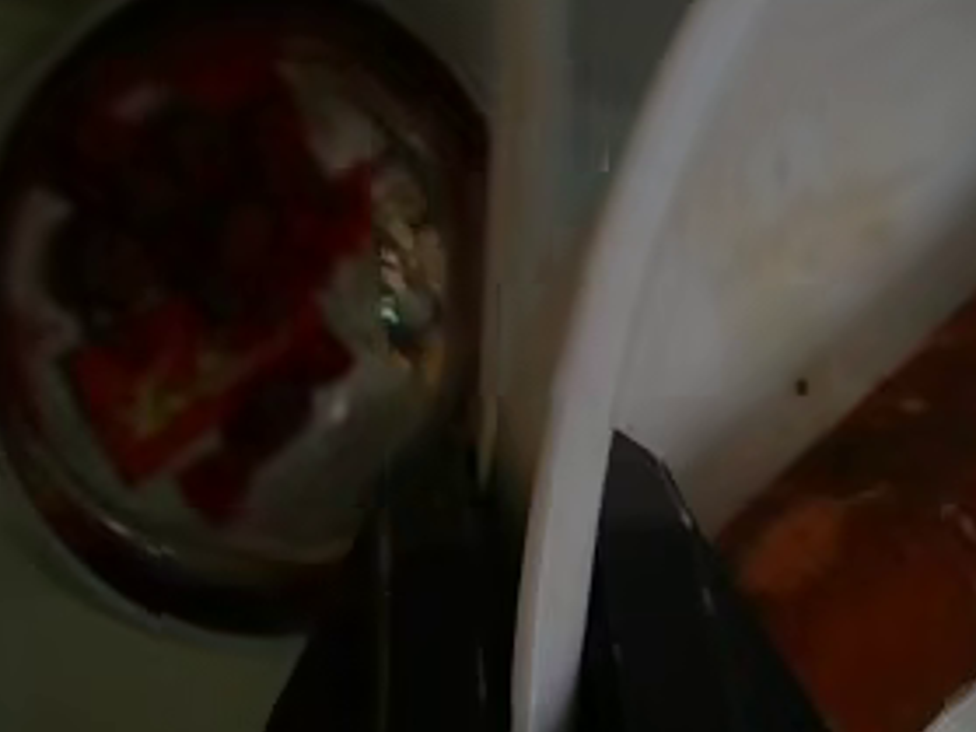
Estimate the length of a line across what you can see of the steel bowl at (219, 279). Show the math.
Real size ≈ 16.4 cm
Edges: (50, 526), (398, 21)
Size in the image = √((398 - 50)² + (526 - 21)²) = 613 px
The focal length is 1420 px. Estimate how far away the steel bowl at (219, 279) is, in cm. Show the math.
Depth = focal length · real size / size in the image = 1420 · 16.4 / 613 = 38.0 cm
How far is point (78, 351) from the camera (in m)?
0.38
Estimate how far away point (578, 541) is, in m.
0.08
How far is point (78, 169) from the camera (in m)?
0.38
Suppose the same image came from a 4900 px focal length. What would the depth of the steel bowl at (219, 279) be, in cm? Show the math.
Depth = focal length · real size / size in the image = 4900 · 16.4 / 613 = 131.1 cm
